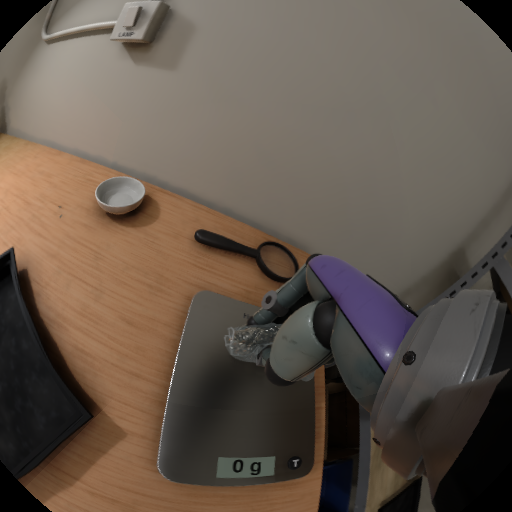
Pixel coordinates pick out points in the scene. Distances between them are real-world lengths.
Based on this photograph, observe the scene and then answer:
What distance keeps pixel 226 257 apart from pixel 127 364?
0.673ft

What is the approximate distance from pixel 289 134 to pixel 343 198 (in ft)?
0.512

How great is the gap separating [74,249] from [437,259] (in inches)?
31.51

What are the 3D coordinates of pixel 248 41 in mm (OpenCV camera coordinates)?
(-11, -315, 165)

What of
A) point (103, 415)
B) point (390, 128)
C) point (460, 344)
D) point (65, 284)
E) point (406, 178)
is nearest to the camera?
point (460, 344)

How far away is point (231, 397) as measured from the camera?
159mm

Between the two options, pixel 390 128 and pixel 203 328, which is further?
pixel 390 128

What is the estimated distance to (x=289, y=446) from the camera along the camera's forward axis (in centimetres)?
13.8

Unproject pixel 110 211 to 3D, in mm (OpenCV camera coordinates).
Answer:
(-210, -64, 226)

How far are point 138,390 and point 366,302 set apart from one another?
0.669ft

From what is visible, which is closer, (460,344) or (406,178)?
(460,344)

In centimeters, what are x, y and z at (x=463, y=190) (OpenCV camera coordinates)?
(48.0, -15.2, 25.5)

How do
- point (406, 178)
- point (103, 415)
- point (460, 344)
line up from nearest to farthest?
point (460, 344)
point (103, 415)
point (406, 178)

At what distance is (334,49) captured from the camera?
158 millimetres

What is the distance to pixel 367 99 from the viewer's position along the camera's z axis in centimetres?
20.5

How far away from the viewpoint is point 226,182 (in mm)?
343

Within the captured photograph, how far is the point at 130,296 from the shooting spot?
19.3cm

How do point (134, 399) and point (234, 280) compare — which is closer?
point (134, 399)

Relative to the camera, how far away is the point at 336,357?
0.062m

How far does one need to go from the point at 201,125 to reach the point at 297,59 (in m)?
0.189

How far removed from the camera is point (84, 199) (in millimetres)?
231

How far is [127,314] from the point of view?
0.586 feet

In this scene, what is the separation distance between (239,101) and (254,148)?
85 millimetres
